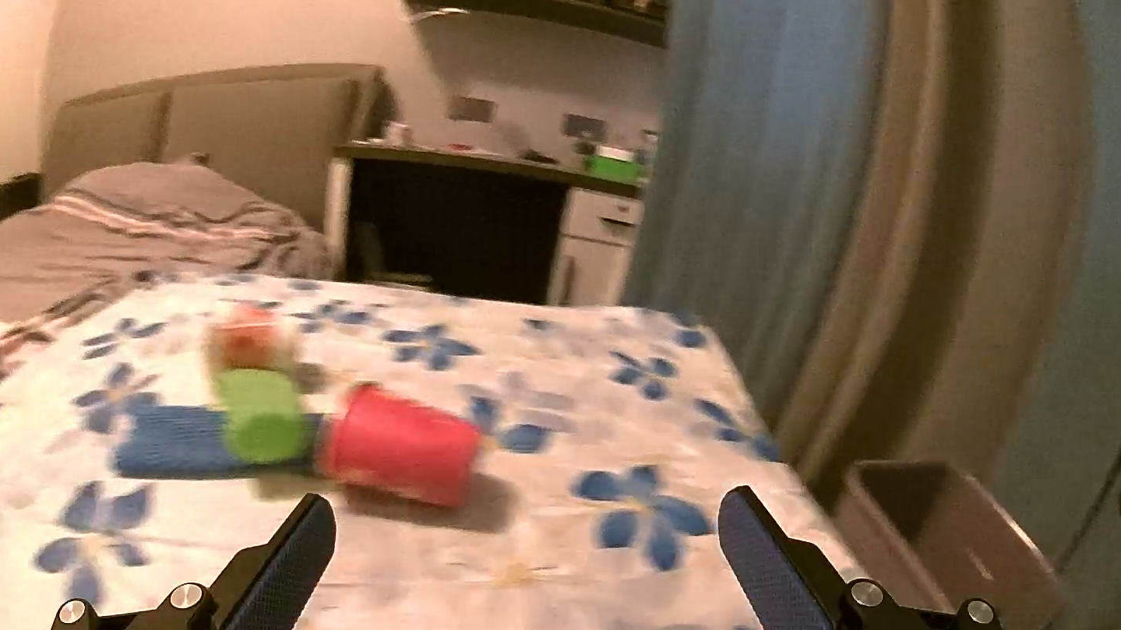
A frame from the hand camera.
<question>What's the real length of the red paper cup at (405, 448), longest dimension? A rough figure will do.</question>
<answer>~9 cm.</answer>
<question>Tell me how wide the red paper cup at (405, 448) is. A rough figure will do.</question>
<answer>~6 cm.</answer>
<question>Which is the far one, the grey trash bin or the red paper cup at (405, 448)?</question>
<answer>The grey trash bin.</answer>
